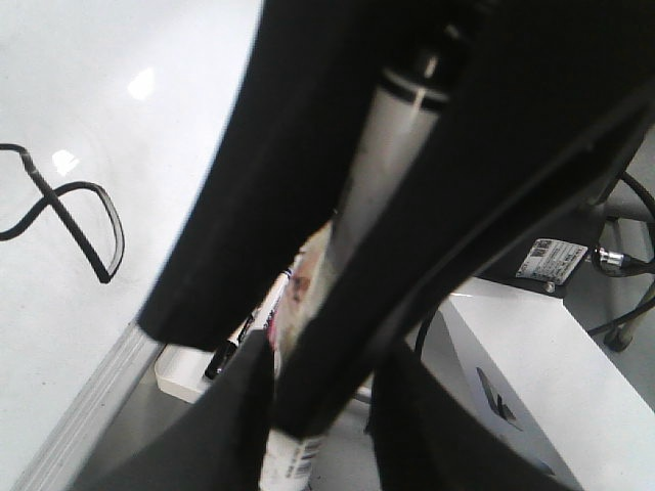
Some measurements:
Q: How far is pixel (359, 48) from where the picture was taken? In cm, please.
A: It's about 7.1 centimeters away.
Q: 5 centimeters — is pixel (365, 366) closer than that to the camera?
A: no
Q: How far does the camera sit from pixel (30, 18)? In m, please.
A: Depth: 0.248 meters.
